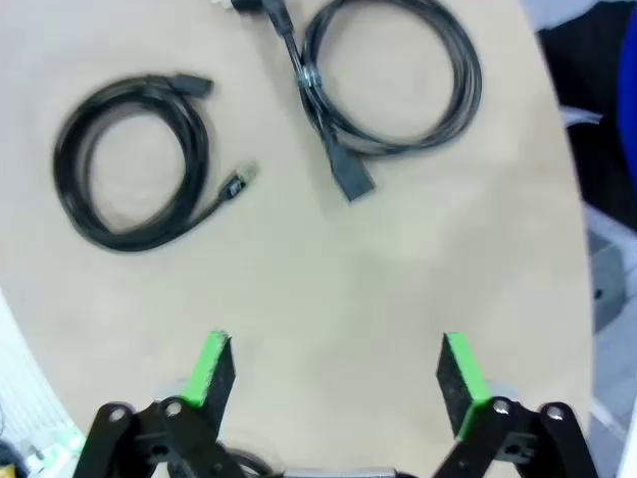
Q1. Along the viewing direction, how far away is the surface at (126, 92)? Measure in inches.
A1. 9.9 in or so.

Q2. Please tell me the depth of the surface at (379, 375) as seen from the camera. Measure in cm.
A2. The surface at (379, 375) sits about 32.2 cm away.

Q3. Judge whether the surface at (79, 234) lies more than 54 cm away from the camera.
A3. no

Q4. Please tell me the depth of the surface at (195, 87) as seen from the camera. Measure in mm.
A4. It's roughly 255 mm from the lens.

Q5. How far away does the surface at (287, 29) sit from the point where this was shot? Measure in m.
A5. Approximately 0.235 m.

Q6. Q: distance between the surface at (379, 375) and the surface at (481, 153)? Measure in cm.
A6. About 21.7 cm apart.

